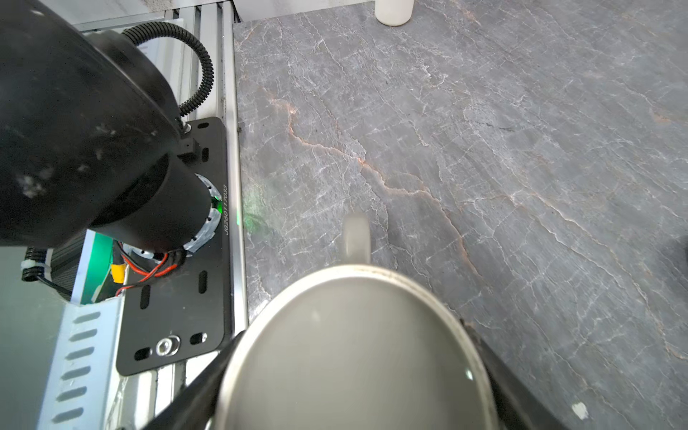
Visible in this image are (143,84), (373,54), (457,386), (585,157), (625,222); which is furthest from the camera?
(373,54)

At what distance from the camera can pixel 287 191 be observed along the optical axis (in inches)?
8.77

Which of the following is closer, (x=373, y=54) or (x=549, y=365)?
(x=549, y=365)

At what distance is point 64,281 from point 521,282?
35.4 centimetres

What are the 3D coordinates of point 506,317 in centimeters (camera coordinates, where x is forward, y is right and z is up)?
(17.7, 11.2, -7.6)

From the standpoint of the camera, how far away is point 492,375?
63 millimetres

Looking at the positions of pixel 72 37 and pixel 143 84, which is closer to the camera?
pixel 72 37

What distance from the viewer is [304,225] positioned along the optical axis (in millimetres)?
209

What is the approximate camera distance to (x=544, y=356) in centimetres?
16.7

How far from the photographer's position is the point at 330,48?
0.307 metres

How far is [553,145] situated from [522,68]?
0.353 ft

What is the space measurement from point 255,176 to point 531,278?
0.813 feet

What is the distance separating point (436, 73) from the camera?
0.286 meters

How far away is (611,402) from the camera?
0.156 metres

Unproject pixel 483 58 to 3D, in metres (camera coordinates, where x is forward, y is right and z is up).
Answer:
(0.297, 0.158, 0.169)

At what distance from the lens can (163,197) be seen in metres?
0.144

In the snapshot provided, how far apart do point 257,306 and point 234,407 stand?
130mm
